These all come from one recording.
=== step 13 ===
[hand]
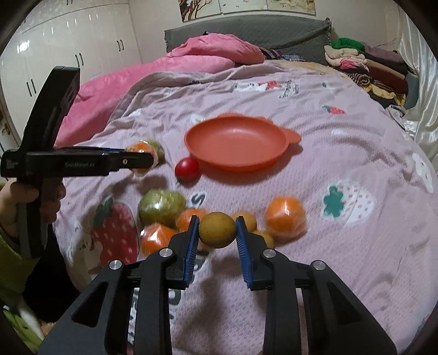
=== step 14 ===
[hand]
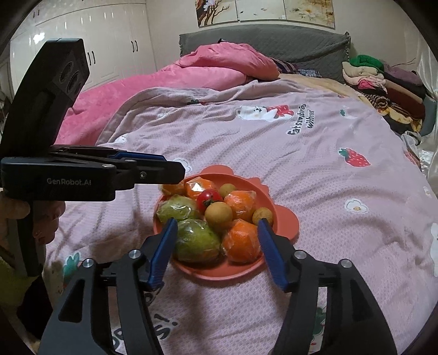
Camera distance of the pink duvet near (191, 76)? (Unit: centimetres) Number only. 53.3
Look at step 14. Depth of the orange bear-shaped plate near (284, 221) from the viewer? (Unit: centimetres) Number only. 16.2
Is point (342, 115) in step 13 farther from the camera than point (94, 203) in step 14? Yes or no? yes
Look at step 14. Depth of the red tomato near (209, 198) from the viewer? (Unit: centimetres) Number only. 16.9
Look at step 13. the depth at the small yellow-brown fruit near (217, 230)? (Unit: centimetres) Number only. 10.4
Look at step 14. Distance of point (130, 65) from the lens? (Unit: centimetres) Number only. 189.0
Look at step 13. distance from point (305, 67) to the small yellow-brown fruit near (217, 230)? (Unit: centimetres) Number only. 129.0
